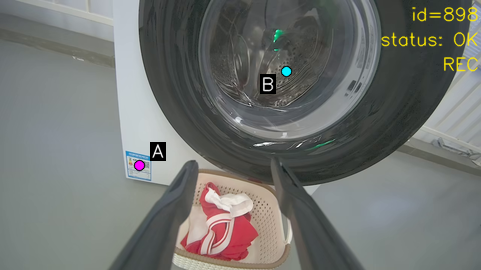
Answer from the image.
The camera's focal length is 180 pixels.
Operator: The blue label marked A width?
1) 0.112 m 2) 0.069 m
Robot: 2
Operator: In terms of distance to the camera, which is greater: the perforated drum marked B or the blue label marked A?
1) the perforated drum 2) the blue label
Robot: 2
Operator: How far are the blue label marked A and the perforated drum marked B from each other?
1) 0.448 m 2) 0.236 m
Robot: 1
